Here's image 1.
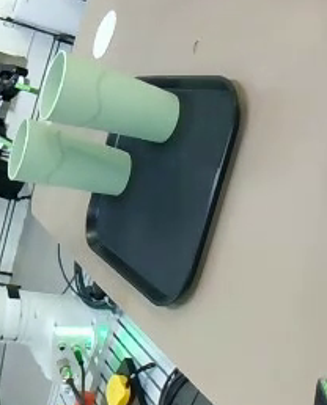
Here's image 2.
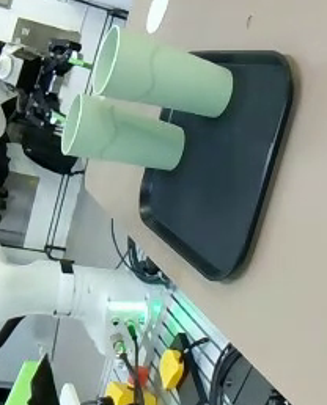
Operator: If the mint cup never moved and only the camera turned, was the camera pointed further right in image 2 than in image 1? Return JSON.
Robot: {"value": "no"}
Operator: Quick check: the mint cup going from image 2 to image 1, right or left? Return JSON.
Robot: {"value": "left"}
